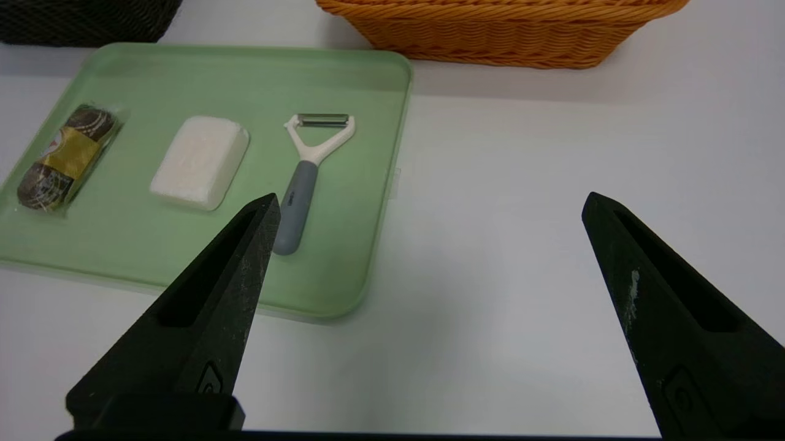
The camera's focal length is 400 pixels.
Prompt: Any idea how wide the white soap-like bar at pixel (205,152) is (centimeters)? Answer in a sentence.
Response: The real width of the white soap-like bar at pixel (205,152) is roughly 6.2cm.

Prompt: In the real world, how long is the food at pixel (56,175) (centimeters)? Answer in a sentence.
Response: The length of the food at pixel (56,175) is about 11.1cm.

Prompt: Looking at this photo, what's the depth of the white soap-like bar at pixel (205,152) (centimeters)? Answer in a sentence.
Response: In camera coordinates, the white soap-like bar at pixel (205,152) has a depth of 34.5cm.

